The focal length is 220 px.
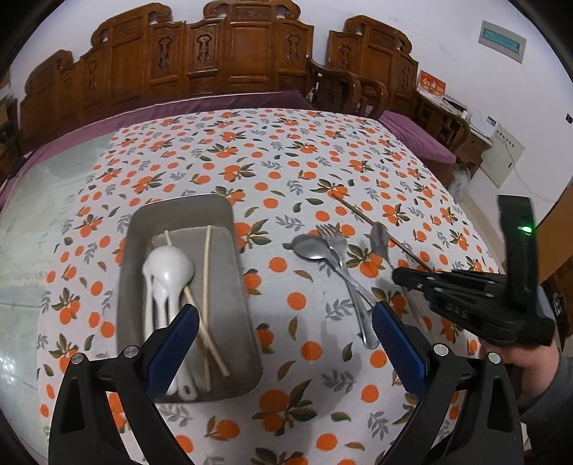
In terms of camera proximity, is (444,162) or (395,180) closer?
(395,180)

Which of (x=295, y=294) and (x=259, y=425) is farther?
(x=295, y=294)

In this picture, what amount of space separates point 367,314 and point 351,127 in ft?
1.76

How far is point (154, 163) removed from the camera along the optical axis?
351mm

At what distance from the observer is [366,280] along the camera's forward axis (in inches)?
10.24

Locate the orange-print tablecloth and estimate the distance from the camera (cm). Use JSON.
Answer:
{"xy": [287, 161], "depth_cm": 39.1}

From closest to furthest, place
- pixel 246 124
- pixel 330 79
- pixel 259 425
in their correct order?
pixel 259 425
pixel 246 124
pixel 330 79

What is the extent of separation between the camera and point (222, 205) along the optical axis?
24.5cm

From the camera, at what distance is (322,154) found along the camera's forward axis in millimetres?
427

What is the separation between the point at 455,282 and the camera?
173mm

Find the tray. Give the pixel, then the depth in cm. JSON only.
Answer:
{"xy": [236, 258], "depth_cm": 25.3}

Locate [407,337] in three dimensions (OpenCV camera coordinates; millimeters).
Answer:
(53, 41, 79)

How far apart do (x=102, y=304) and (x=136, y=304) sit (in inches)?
2.70

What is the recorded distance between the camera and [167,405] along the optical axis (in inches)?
5.73

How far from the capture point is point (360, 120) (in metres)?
0.62

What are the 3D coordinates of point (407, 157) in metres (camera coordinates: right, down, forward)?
(0.333, -0.238, 0.506)

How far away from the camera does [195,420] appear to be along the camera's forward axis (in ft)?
0.47

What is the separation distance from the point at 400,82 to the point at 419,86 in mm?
199

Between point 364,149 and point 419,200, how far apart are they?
0.19 m
